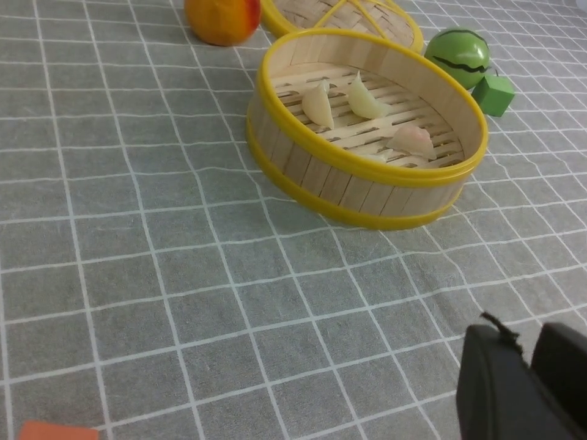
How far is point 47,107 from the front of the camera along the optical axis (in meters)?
0.472

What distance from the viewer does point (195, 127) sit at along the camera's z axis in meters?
0.510

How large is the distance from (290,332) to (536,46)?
74.5 centimetres

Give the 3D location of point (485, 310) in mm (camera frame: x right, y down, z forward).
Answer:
(163, 77, 465)

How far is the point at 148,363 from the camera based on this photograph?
0.345 metres

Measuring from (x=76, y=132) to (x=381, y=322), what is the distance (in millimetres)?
290

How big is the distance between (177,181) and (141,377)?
6.84 inches

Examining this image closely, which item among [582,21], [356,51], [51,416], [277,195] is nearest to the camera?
[51,416]

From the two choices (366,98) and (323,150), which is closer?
(323,150)

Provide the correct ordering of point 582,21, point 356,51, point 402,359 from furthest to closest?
point 582,21
point 356,51
point 402,359

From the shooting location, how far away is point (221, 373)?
0.354 m

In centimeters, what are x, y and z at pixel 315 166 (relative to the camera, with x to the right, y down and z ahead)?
(1.8, -4.3, 44.6)

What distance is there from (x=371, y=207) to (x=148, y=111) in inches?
8.64

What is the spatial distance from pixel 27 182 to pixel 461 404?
0.380 meters

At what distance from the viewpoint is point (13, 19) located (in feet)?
1.767

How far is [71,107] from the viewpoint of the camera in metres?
0.479

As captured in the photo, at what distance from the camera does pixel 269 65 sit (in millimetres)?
509

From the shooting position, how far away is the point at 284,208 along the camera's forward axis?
1.548 ft

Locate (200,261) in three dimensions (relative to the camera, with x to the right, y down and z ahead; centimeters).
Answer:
(-6.9, 3.1, 40.8)

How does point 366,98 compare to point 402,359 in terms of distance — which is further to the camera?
point 366,98

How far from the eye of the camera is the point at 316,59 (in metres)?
0.581

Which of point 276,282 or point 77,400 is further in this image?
point 276,282

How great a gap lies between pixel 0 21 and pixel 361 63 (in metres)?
0.356
